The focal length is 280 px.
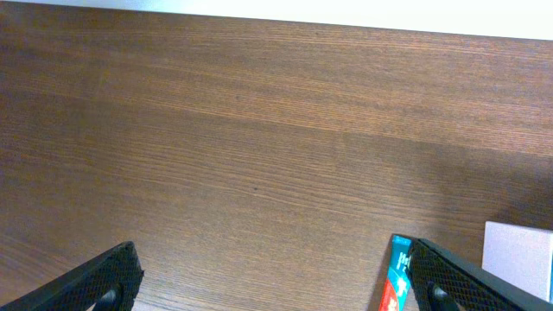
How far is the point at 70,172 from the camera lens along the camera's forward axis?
41.0cm

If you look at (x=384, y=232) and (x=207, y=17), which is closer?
(x=384, y=232)

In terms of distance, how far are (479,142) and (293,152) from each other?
0.759 feet

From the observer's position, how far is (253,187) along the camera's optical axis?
374 mm

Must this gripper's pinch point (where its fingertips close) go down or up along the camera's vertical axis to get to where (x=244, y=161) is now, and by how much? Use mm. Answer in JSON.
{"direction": "up", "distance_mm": 27}

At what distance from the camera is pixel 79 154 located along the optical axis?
41.2cm

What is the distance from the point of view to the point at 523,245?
26.0cm

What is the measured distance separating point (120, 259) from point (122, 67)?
421mm

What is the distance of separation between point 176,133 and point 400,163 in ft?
1.00

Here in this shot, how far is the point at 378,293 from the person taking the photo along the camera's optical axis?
338 millimetres

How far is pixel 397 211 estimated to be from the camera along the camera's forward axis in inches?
13.68

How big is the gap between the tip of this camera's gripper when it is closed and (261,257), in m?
0.28

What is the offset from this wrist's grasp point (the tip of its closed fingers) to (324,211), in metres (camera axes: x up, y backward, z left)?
(-0.036, -0.263, -0.061)

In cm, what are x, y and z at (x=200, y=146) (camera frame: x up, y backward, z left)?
(1.4, -39.0, 10.6)

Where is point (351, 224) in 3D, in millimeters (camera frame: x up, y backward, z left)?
(-85, -352, -93)

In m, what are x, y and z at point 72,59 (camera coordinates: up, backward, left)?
(0.153, -0.435, 0.322)

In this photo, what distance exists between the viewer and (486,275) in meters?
0.07

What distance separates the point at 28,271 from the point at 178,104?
0.32m

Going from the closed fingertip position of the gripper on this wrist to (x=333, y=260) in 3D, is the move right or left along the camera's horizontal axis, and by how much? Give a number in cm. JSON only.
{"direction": "right", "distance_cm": 7.1}

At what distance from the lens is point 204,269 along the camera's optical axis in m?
0.37

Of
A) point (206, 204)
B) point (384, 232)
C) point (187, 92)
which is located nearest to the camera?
point (384, 232)

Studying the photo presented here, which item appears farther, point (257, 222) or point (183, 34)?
point (183, 34)

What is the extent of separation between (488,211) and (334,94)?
23.5 centimetres

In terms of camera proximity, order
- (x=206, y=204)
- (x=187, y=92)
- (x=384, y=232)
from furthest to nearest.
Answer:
(x=187, y=92), (x=206, y=204), (x=384, y=232)

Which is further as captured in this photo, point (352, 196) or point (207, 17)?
point (207, 17)

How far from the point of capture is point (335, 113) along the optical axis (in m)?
0.37

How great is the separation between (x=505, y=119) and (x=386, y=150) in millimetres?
150
